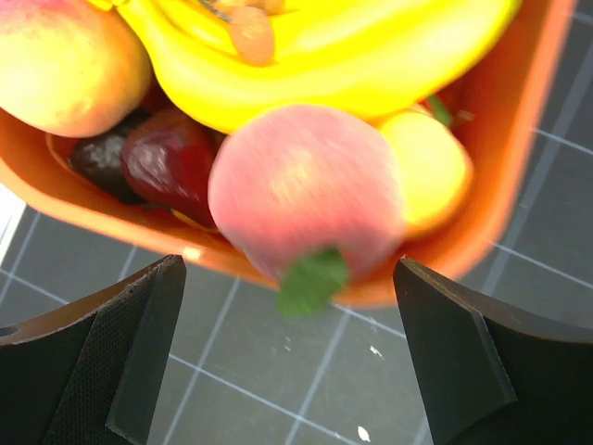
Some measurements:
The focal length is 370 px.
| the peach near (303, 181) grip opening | 6.8 centimetres. |
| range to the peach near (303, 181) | 11.9 centimetres. |
